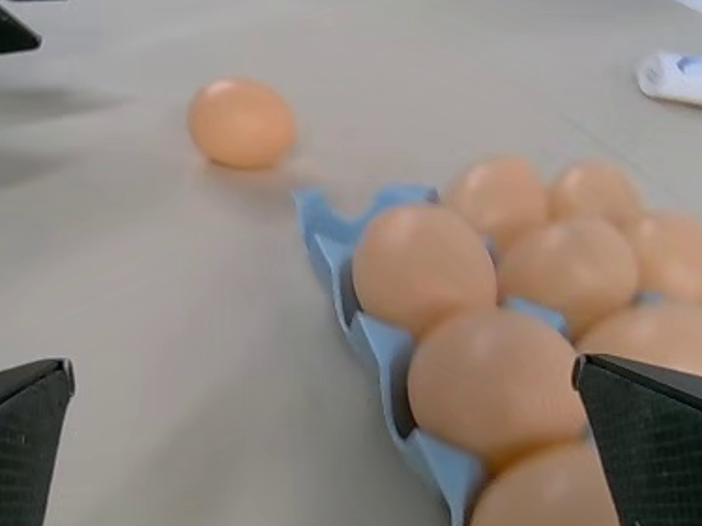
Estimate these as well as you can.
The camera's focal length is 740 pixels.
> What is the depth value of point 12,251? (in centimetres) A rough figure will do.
27 cm.
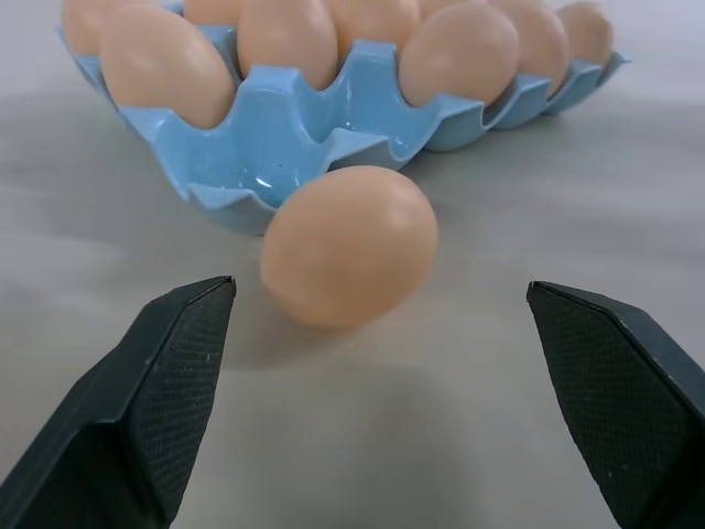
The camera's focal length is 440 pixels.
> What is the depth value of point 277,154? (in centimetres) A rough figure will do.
15 cm.
